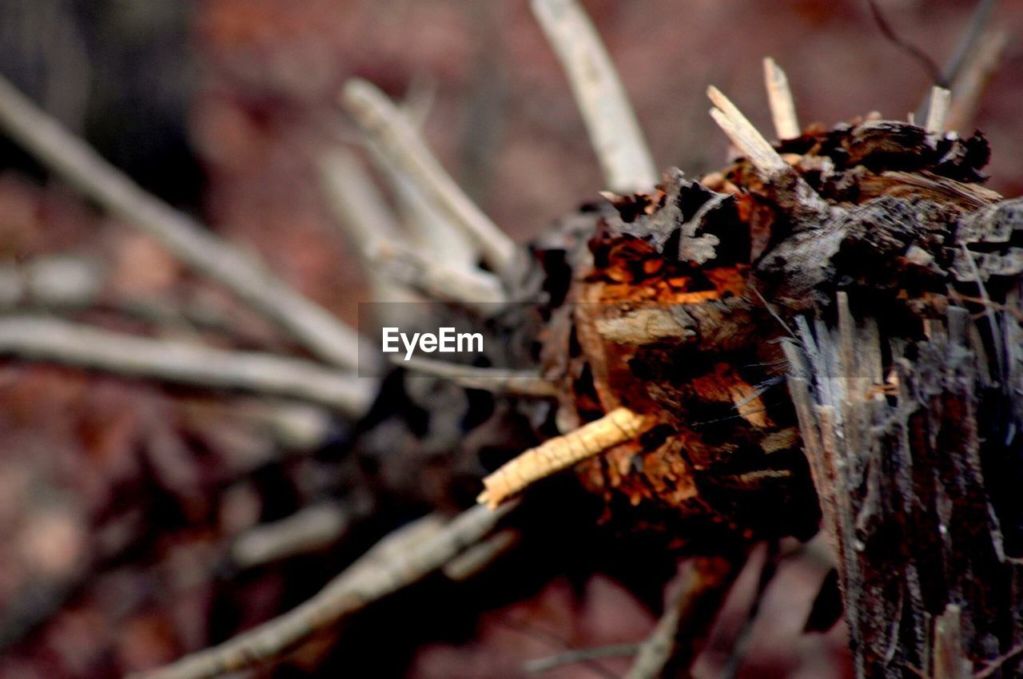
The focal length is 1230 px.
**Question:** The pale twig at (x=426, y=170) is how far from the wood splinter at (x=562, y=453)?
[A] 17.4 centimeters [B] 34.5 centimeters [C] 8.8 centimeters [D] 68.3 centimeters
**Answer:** A

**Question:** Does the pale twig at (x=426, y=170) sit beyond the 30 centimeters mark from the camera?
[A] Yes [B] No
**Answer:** A

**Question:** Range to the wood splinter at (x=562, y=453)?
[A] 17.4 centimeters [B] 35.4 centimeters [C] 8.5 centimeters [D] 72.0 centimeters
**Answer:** B

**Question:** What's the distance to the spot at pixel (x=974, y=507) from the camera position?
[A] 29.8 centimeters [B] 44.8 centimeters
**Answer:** A

